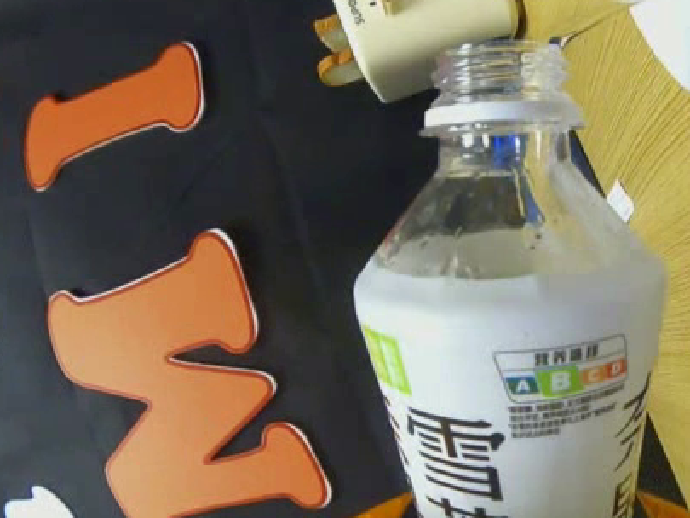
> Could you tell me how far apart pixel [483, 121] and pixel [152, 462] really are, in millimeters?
Approximately 664mm.
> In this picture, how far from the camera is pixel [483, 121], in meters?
It's about 0.084m away.
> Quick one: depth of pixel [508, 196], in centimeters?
Looks like 8.4cm.
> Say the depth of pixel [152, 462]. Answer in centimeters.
Roughly 60.8cm from the viewpoint.
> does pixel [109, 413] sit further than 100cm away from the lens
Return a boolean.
false
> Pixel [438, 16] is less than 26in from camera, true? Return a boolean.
true
